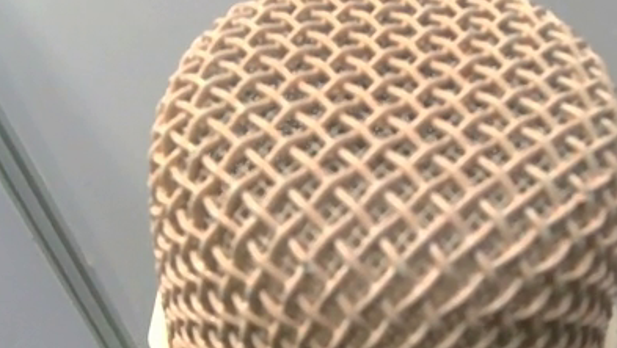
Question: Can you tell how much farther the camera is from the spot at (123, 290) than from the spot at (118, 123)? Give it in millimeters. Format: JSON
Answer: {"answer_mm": 126}

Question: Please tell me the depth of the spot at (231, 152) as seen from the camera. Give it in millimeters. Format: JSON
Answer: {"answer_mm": 64}

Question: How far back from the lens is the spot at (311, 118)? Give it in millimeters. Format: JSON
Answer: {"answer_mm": 64}

